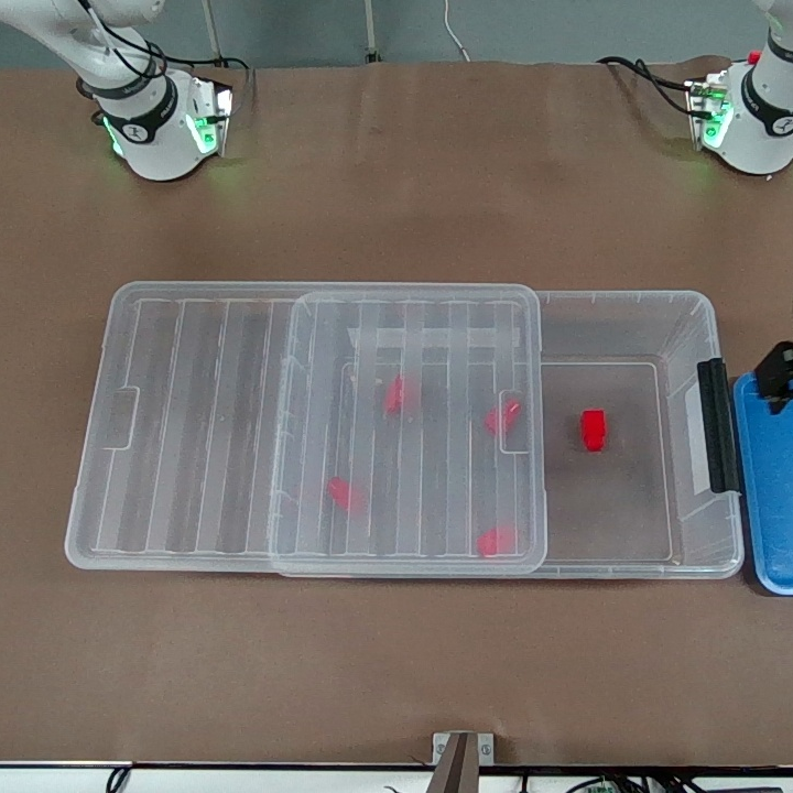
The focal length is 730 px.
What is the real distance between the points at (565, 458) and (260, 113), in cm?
85.5
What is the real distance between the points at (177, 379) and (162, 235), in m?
0.43
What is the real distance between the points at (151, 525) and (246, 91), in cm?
87.2
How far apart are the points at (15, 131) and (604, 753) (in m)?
1.45
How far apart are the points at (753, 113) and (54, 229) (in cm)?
120.6
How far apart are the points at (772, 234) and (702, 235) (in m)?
0.12
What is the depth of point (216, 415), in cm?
93.6
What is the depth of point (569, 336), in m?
1.18
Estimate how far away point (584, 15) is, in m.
2.52
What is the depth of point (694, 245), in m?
1.24
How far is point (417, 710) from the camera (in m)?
0.98
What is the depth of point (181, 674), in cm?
100.7
